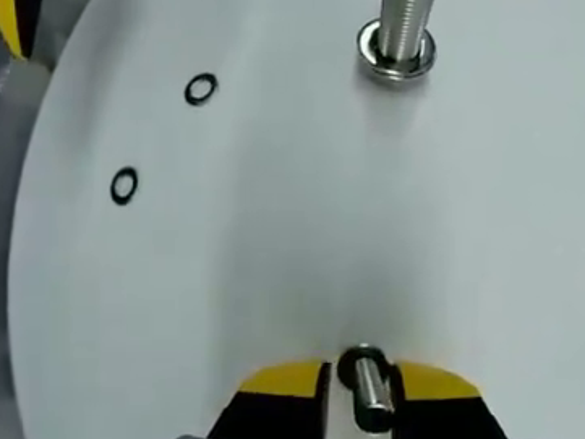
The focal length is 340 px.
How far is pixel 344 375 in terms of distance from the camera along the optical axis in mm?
122

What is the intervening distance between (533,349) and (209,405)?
0.14 metres

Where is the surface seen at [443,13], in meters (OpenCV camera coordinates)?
(0.079, -0.115, 0.152)

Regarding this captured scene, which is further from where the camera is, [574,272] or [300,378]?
[574,272]

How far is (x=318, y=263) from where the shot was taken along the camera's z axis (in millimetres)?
136

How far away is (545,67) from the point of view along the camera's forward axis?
0.447ft

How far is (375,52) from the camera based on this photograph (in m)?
0.14

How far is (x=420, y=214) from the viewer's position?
5.24 inches

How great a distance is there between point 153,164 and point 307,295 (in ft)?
0.32

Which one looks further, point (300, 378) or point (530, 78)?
point (530, 78)

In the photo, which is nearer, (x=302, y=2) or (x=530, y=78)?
(x=530, y=78)

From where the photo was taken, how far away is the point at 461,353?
119 mm

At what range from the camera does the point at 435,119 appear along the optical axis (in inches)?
5.51

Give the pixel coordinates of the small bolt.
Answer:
(367, 389)

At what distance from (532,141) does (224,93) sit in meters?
0.15

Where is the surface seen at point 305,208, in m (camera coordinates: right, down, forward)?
(0.005, -0.005, 0.141)

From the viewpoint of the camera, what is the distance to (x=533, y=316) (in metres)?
0.12

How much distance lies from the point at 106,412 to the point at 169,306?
0.07 meters
